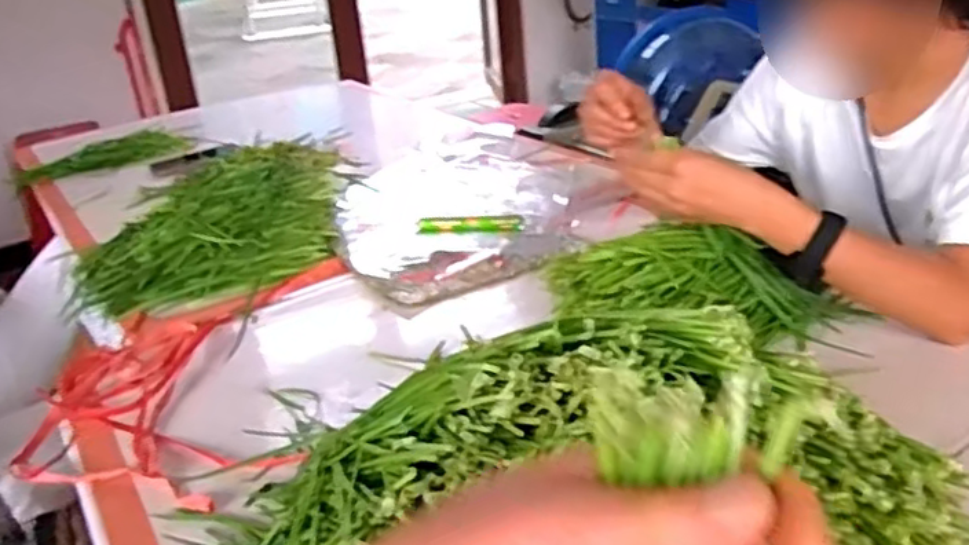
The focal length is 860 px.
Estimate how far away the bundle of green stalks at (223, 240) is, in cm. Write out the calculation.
Edges: (74, 267), (333, 211)
Real size: about 34.1 cm
Size in the image = sqrt((333 - 74)^2 + (267 - 211)^2) = 265 px
Depth = focal length * real size / size in the image = 860 * 34.1 / 265 = 110.7 cm
